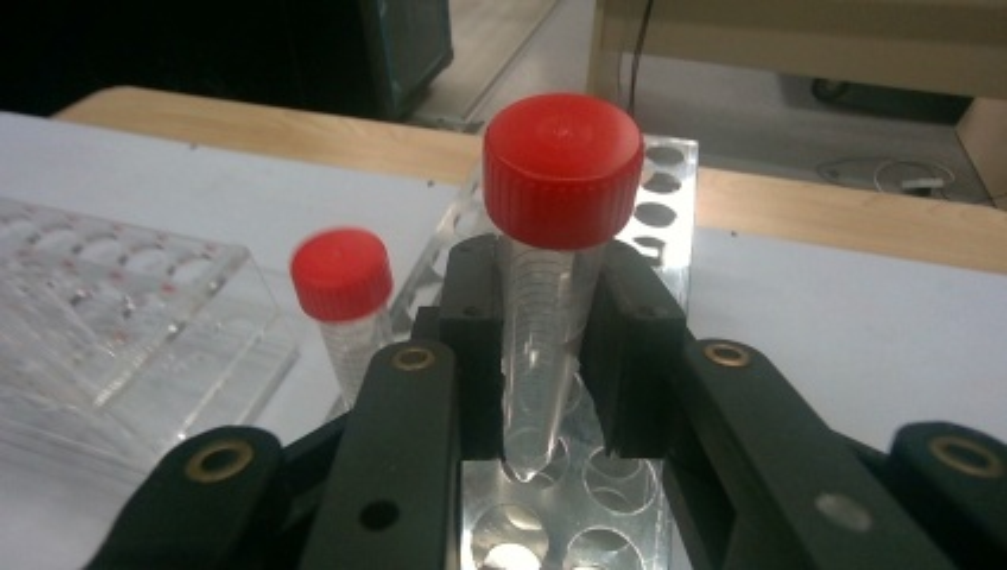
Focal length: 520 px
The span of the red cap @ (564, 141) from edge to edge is 1.9 centimetres.
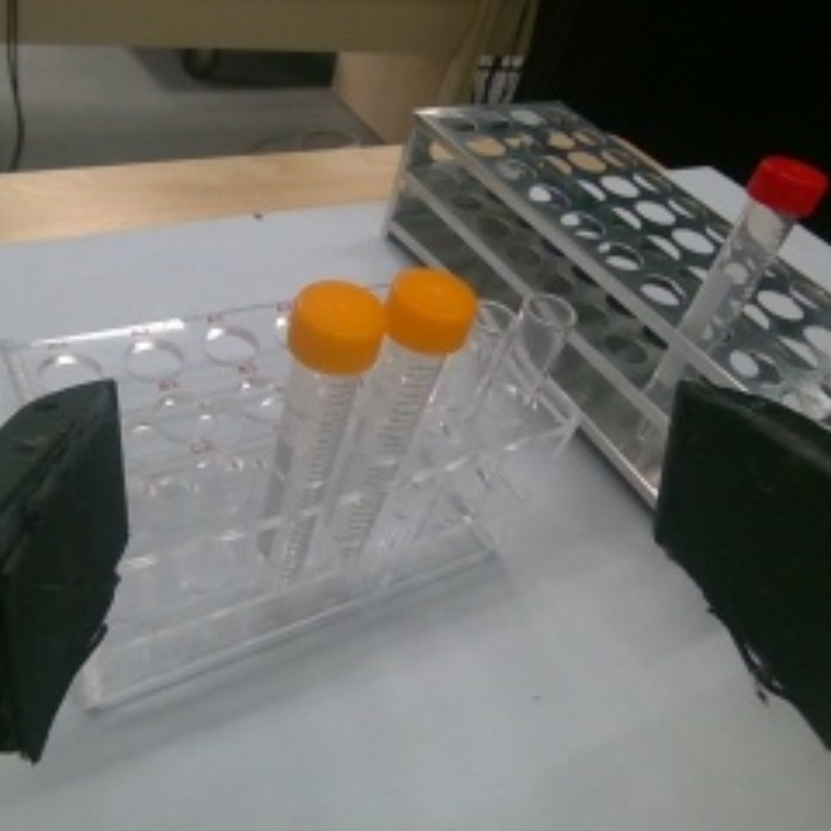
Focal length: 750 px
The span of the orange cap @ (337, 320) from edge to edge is 1.9 centimetres.
